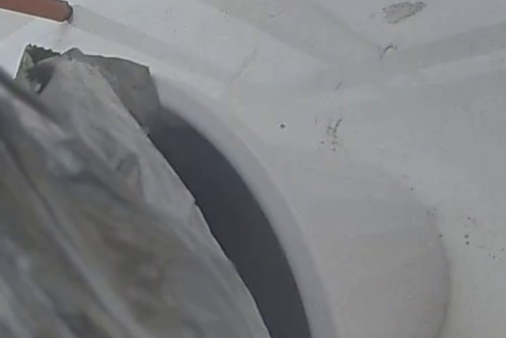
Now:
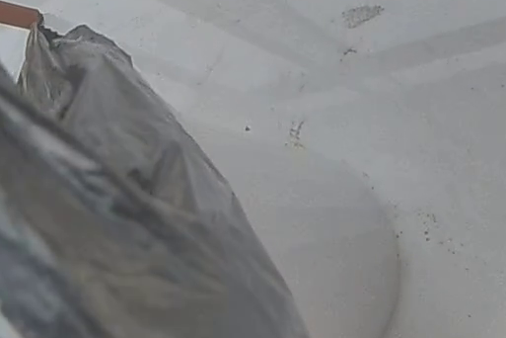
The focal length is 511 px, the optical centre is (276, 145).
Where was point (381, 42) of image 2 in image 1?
[423, 38]
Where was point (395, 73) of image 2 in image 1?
[437, 71]
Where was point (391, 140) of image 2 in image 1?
[432, 140]
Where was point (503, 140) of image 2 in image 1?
out of view
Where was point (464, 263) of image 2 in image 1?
[505, 268]
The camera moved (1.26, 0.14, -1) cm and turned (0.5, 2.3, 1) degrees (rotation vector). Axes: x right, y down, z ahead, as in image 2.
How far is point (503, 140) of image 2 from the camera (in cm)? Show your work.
Match in image 1: out of view, so can't triangulate
Estimated depth ≈ 34.2 cm
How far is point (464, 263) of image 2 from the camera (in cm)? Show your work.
Match in image 1: (505, 268)
Lens distortion: too large to triangulate
Estimated depth ≈ 34.7 cm
